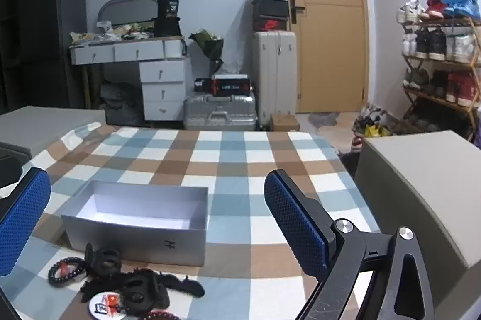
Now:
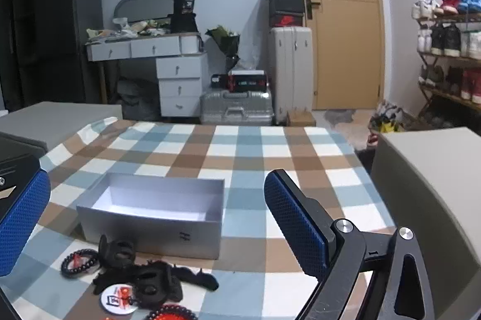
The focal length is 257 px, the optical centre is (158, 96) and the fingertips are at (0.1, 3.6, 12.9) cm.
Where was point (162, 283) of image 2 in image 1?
[149, 290]
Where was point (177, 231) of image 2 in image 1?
[162, 239]
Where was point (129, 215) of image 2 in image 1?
[114, 224]
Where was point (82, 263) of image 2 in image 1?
[69, 272]
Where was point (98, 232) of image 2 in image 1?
[83, 240]
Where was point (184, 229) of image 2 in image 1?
[168, 237]
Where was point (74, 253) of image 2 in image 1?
[60, 262]
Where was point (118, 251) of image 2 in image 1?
[104, 259]
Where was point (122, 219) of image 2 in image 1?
[107, 227]
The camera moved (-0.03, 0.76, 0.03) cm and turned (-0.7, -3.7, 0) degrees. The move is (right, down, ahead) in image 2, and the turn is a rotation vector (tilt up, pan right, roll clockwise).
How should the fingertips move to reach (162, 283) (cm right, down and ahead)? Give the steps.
Same point in image 1: (149, 290)
Lens distortion: too large to triangulate
Estimated depth ~ 20.7 cm
Right of the camera ~ 0.4 cm
Down from the camera ~ 18.7 cm
From the fingertips = (right, down, depth) - fingertips = (0.4, 18.7, 20.7) - (0.1, 3.6, 12.9) = (0.3, 15.1, 7.8) cm
If I closed now, would that point be between the fingertips? no
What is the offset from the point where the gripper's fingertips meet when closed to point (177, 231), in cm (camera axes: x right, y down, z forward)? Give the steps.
Same point in image 1: (162, 239)
Lens distortion: too large to triangulate
Estimated depth ~ 26.0 cm
Right of the camera ~ 2.1 cm
Down from the camera ~ 15.3 cm
From the fingertips = (right, down, depth) - fingertips = (2.1, 15.3, 26.0) - (0.1, 3.6, 12.9) = (2.0, 11.7, 13.1) cm
If I closed now, would that point be between the fingertips? no
